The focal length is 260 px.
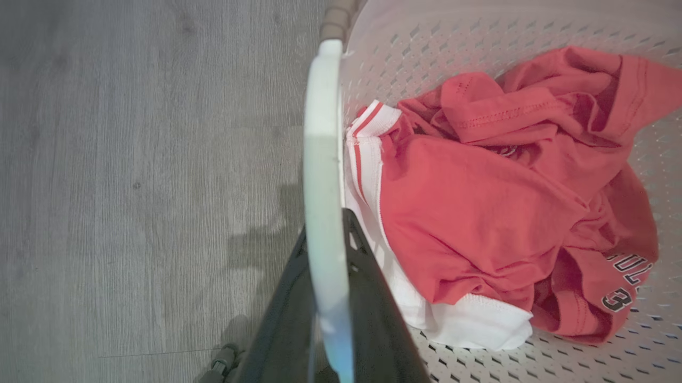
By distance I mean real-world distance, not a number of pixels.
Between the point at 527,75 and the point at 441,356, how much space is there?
199 mm

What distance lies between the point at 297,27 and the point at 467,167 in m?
0.373

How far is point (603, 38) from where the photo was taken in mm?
159

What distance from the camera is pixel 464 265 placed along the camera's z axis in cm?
17.3

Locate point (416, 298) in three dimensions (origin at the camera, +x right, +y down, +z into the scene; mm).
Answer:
(52, 78, 176)

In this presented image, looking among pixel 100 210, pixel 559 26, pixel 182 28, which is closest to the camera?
pixel 559 26

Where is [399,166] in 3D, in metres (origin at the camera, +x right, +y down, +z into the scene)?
(0.039, -0.011, 0.173)

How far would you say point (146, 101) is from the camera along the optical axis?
0.378 meters

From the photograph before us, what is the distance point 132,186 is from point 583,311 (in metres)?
0.505

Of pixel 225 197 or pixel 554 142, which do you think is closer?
pixel 554 142

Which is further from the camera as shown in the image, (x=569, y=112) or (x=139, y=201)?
(x=139, y=201)

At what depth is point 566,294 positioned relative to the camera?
6.85 inches

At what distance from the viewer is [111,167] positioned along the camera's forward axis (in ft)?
1.191

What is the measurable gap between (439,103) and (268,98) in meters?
0.288

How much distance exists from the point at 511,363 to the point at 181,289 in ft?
1.262

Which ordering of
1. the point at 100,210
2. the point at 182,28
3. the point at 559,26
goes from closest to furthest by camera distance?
the point at 559,26 → the point at 100,210 → the point at 182,28

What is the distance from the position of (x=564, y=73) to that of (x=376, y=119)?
12.9 centimetres

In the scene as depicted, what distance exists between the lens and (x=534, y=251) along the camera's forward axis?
0.551ft

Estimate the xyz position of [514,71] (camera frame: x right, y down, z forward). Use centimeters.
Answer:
(12.2, -7.8, 17.9)

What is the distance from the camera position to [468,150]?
169 mm

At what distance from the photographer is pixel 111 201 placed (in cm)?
35.8

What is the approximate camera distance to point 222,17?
0.403m

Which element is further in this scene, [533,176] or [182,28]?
[182,28]
